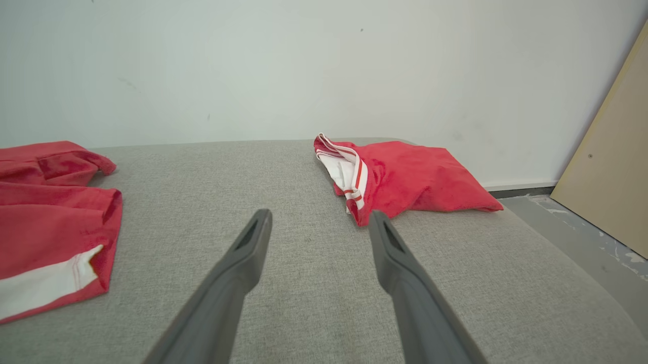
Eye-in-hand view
> Tell me which of the spot at 287,141 and the spot at 84,141 is more distant from the lens.
Farther: the spot at 84,141
> Tell me which of the spot at 175,85 and the spot at 64,164 is more distant from the lens.
Farther: the spot at 175,85
> Tell me which of the spot at 467,91 and the spot at 415,241 is more distant from the lens.
Farther: the spot at 467,91
> If I drew a straight line from the spot at 84,141 to the spot at 77,73, how long would it be?
Roughly 16.0 cm in a straight line.
> quick q: the spot at 77,73 under 40 cm from the cam? Yes or no?
No
> The spot at 287,141 from the spot at 64,164, distance?
They're about 27.9 cm apart.
> Report the point-to-point distance between the spot at 415,241 and the spot at 467,91.
Around 64.4 cm, point to point.
